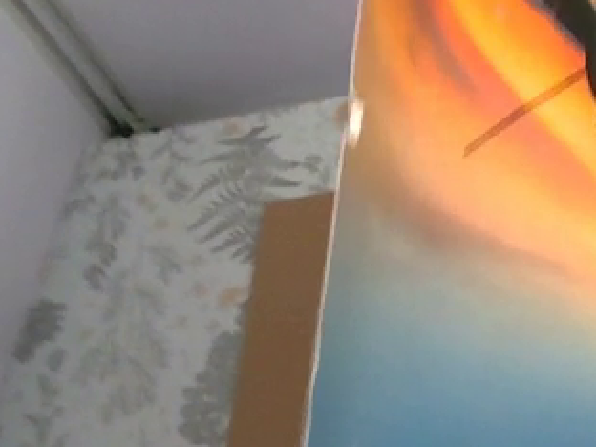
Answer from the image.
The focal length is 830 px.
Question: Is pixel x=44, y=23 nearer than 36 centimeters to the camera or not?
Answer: No.

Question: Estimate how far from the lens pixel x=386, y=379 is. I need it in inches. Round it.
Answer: Roughly 5 inches.

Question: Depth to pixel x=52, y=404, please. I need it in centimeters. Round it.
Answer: Roughly 64 centimeters.

